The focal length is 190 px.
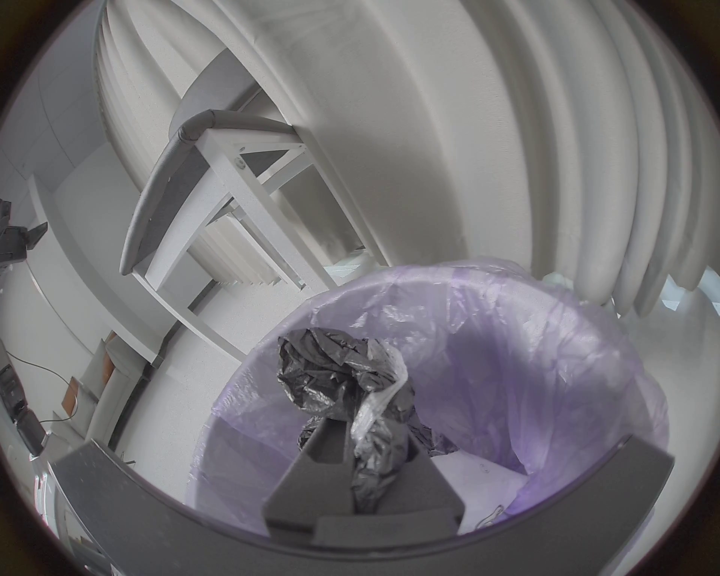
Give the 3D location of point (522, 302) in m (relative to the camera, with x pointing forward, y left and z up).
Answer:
(0.064, -0.066, -0.005)

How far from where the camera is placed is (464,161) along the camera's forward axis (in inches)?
8.03

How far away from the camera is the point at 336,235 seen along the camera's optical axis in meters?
0.628

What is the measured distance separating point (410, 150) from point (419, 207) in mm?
89

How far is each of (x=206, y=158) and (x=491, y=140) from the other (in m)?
0.293

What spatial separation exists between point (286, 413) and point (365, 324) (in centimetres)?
9.7

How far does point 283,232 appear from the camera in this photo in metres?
0.209

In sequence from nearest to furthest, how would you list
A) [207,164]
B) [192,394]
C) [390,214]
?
1. [207,164]
2. [390,214]
3. [192,394]

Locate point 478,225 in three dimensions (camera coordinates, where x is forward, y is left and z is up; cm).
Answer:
(25.7, -18.1, 9.6)

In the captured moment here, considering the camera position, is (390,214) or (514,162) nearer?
(514,162)

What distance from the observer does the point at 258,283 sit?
1128 mm

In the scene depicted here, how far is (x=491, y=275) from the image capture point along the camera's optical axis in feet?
0.255

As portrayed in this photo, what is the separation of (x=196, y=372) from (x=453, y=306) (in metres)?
1.180

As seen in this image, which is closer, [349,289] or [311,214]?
[349,289]

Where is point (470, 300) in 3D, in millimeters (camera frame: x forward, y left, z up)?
(87, -55, -5)

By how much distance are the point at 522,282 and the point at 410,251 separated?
27.4 centimetres

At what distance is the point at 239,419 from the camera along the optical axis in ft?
0.378

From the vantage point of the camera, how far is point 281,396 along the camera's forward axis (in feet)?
0.439

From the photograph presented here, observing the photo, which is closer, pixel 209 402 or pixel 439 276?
pixel 439 276

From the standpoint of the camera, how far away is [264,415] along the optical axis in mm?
125

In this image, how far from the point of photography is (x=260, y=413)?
0.409 ft

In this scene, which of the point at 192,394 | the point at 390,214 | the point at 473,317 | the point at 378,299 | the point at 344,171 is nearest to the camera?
the point at 473,317

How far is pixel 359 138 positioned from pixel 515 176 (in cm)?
19.8
